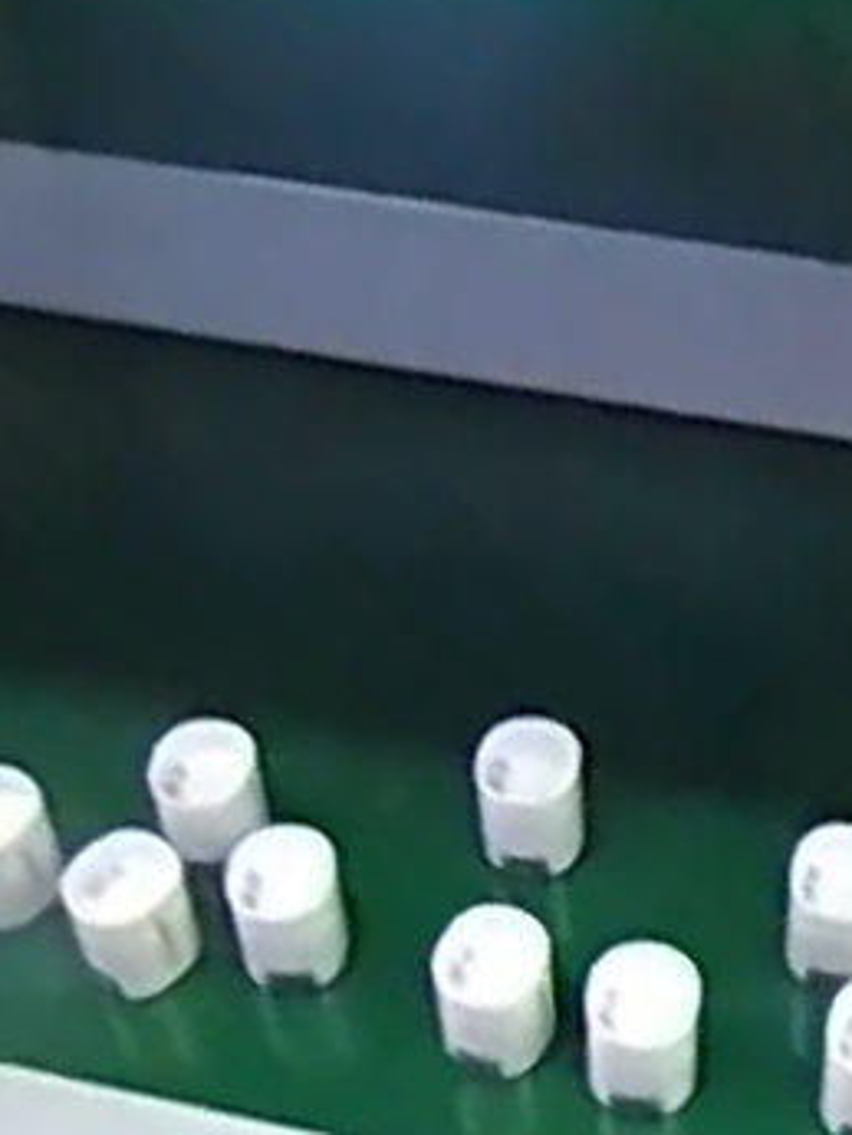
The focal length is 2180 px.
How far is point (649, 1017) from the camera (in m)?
0.552
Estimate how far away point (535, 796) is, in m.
0.608
